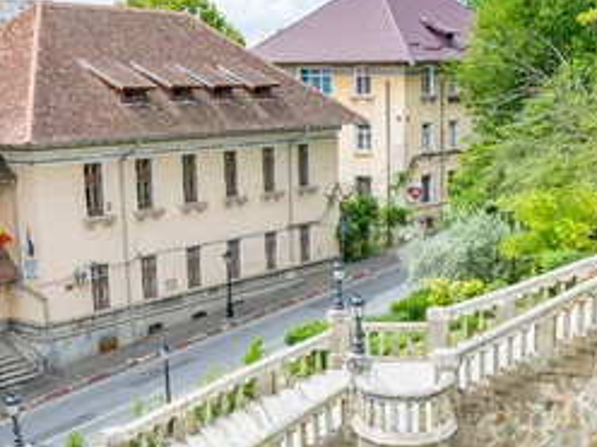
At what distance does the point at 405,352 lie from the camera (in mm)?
23642

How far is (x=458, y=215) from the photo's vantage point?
37045 millimetres

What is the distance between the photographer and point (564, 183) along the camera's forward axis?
33.6 metres

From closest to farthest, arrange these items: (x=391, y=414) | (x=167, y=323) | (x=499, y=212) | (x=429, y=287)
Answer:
(x=391, y=414) < (x=429, y=287) < (x=499, y=212) < (x=167, y=323)

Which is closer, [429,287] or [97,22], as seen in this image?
[429,287]

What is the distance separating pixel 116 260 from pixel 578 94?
19.3 meters

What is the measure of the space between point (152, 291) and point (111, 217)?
161 inches

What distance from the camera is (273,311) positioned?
4559cm

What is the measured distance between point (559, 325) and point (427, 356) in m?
4.37

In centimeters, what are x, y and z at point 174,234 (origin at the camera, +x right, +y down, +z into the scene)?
(-532, 52, 4368)

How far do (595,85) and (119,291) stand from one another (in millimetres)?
20513

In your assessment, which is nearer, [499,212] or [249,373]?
[249,373]

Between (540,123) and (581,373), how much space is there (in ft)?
61.6

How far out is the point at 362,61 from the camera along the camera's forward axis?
60.3m

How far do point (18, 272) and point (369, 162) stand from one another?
90.5 ft

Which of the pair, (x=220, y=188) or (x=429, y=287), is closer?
(x=429, y=287)

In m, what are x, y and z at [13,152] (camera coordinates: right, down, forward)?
(-10.63, -2.59, 38.60)

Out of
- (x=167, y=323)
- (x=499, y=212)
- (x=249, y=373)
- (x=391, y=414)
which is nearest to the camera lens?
(x=391, y=414)

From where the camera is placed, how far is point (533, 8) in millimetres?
42623

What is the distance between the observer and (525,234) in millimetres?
32094

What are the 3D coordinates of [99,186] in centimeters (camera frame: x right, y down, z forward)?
(-786, -142, 4065)

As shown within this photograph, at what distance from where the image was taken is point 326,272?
5174cm

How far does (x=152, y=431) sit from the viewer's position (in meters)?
22.4
